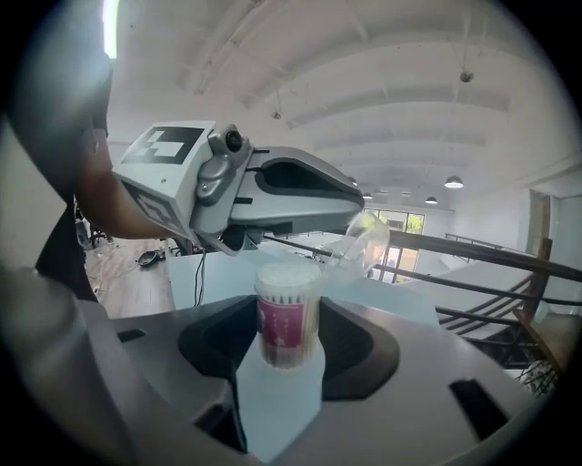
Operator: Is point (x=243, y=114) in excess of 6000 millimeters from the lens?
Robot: No
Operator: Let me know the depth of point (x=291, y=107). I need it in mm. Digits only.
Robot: 2880
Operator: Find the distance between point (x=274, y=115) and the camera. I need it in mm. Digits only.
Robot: 2226
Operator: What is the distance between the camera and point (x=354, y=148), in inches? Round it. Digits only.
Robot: 167
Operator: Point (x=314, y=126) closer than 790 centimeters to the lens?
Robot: Yes
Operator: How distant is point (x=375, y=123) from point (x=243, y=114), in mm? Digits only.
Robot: 3557
